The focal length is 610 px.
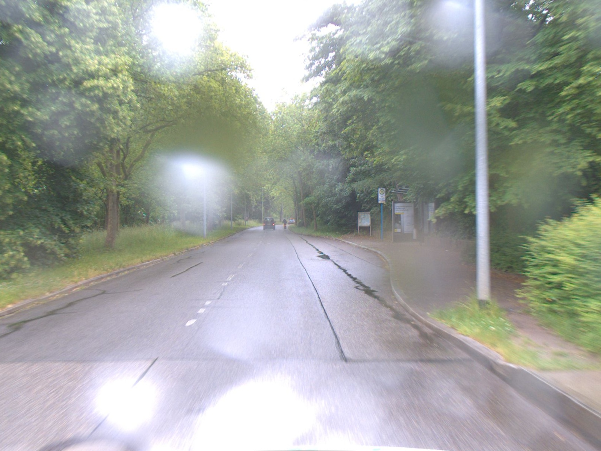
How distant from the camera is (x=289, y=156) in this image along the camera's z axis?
73.1 m

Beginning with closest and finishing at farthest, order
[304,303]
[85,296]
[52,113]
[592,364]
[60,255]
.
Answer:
[592,364], [304,303], [85,296], [52,113], [60,255]

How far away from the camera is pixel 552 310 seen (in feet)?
27.5

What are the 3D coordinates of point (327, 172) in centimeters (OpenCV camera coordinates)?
(246, -462, 5557)

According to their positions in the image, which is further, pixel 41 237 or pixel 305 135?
pixel 305 135

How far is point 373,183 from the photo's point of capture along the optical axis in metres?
38.0

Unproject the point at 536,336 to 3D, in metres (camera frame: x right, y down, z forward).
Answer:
(2.96, 1.33, 7.61)

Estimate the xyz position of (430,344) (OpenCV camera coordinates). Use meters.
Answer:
(1.71, 1.49, 8.00)

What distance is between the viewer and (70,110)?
16311 mm

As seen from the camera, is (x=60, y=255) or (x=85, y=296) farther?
(x=60, y=255)

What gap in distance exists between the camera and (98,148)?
17352 mm

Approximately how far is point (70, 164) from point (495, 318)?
1488 cm

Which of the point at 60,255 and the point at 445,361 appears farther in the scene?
the point at 60,255

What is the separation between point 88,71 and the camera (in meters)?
16.1

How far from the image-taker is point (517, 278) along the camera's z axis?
14.5 metres

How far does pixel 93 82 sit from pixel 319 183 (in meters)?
43.5

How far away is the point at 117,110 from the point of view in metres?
17.5

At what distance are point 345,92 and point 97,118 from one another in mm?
6974

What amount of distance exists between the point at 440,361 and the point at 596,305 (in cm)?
183

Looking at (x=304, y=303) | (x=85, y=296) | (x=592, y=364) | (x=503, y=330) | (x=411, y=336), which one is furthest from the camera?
(x=85, y=296)

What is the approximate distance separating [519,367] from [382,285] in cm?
897

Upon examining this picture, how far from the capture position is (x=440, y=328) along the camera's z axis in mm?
8473

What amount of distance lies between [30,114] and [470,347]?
13.1m
